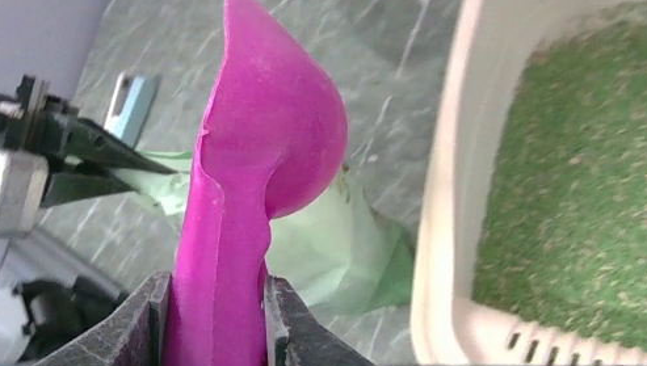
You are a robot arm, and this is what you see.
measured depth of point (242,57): 17 cm
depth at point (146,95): 73 cm
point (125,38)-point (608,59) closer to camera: point (608,59)
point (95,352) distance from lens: 9 cm
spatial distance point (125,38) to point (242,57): 69 cm
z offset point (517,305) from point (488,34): 6 cm
